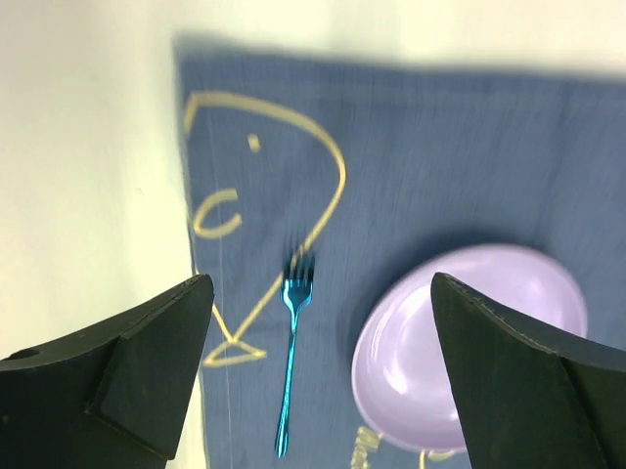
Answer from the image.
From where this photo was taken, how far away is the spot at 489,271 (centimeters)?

30.0 cm

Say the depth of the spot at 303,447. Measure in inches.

13.9 in

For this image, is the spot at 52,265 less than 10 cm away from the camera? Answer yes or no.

no

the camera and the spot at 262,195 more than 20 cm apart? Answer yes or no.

yes

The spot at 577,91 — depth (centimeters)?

26.3 cm

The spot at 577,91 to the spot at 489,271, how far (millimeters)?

141 mm

